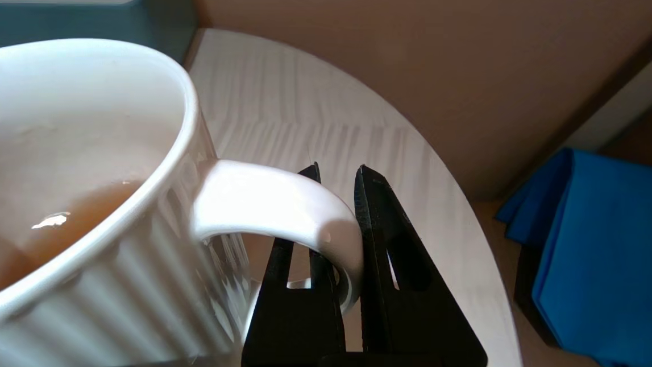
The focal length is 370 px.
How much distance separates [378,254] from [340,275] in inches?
0.41

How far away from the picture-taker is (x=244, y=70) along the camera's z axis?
13.99 inches

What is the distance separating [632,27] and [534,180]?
21.2cm

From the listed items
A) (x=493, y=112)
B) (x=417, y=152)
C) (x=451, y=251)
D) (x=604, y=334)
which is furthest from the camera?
(x=493, y=112)

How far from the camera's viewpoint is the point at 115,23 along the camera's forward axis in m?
0.282

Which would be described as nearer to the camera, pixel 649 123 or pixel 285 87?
pixel 285 87

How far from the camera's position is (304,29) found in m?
0.410

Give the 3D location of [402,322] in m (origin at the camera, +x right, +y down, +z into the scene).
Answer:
(0.015, 0.027, 0.071)

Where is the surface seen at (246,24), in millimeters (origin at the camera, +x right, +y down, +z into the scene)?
(-90, -177, 410)

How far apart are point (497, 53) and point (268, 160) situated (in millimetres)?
292

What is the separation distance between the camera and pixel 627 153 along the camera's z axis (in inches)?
18.63

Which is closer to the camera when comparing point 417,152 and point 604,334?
point 417,152

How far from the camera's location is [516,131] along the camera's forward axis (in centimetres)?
52.3

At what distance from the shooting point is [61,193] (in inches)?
4.46

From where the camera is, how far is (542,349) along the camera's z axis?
1.597 ft

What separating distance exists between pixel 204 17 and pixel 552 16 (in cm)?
35.3

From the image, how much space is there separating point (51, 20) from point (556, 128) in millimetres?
582

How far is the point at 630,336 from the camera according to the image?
410 millimetres

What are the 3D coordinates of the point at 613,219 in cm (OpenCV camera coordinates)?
(32.3, 4.1, 42.0)

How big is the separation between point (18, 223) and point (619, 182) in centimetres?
54.9

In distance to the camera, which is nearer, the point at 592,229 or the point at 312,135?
the point at 312,135

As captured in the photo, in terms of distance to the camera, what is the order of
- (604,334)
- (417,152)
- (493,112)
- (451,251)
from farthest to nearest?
1. (493,112)
2. (604,334)
3. (417,152)
4. (451,251)

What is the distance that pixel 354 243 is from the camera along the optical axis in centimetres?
8.6
